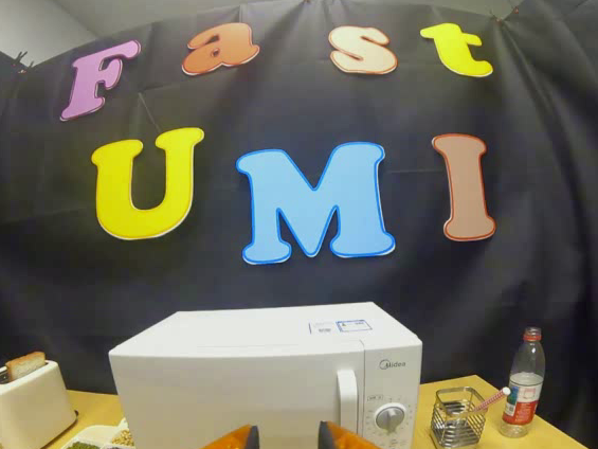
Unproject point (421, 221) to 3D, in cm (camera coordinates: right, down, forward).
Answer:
(28.4, -1.6, 77.5)

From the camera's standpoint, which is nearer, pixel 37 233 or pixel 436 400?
pixel 436 400

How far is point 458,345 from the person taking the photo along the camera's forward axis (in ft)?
2.370

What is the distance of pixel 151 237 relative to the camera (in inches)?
31.53

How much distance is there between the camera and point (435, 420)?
460 millimetres

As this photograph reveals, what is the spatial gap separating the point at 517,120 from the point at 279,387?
927 millimetres

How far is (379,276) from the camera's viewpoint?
2.520ft

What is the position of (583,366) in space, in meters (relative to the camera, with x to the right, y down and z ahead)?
(0.759, 0.369, 0.603)

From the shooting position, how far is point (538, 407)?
25.05 inches

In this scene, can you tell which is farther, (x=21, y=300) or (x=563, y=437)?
(x=21, y=300)

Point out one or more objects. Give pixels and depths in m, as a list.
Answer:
- handle (347, 398): 0.345 m
- microwave (229, 372): 0.365 m

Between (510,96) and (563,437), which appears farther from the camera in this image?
(510,96)

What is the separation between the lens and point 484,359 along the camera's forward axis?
0.712 m

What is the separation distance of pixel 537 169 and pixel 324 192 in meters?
0.561

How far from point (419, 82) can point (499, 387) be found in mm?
938

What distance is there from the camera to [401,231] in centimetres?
77.7

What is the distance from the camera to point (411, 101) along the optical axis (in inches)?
32.35

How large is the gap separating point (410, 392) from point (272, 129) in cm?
71.8
